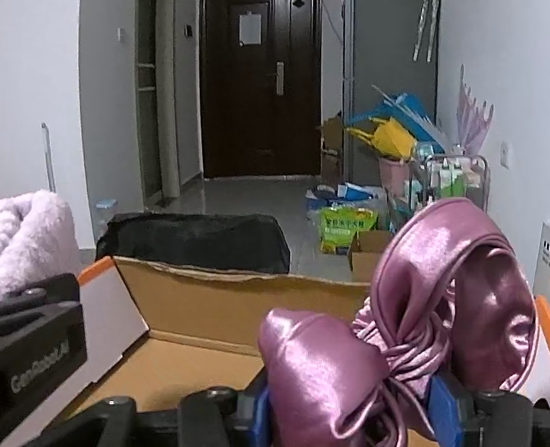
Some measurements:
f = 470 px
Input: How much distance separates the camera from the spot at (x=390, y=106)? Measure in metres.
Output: 2.359 metres
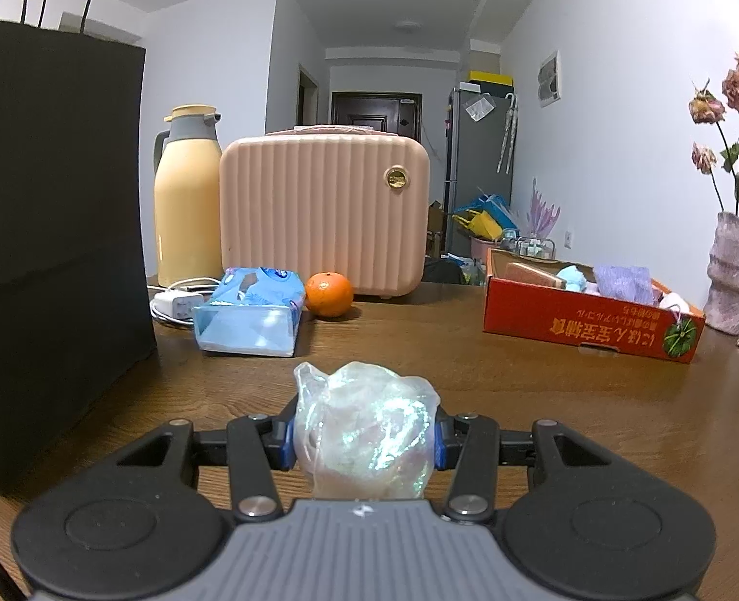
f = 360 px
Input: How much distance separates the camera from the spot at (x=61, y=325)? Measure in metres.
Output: 0.207 metres
